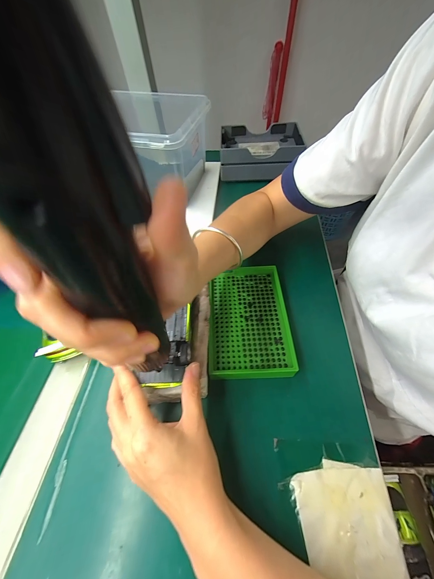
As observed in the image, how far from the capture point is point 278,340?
25.6cm

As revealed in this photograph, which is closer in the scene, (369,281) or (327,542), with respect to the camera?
(327,542)

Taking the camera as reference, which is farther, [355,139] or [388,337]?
[388,337]

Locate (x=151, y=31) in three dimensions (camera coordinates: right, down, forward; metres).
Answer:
(-0.131, -0.516, 0.454)

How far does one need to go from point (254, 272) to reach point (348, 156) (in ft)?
0.518

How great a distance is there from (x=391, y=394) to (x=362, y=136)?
0.280 metres

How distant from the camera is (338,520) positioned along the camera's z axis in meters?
0.181

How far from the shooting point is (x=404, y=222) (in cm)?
19.5

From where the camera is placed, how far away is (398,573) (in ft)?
0.541

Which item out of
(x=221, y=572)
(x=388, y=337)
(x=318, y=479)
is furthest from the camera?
(x=388, y=337)

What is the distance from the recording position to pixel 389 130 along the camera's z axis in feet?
0.597

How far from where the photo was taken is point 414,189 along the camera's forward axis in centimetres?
18.4

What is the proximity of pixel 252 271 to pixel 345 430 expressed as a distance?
0.198 metres

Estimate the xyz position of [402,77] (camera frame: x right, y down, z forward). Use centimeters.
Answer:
(13.5, -15.5, 16.6)

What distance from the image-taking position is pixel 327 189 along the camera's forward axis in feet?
0.766

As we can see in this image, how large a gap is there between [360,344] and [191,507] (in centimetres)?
30.0

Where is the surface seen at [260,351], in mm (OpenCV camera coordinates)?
(47, 69, 249)

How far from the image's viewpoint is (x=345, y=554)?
171 millimetres

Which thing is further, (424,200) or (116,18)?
(116,18)

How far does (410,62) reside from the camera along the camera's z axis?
162mm

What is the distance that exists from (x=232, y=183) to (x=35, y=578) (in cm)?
54.5

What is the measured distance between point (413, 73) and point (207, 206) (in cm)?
30.2

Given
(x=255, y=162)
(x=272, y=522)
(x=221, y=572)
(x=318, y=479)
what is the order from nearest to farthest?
(x=221, y=572), (x=272, y=522), (x=318, y=479), (x=255, y=162)
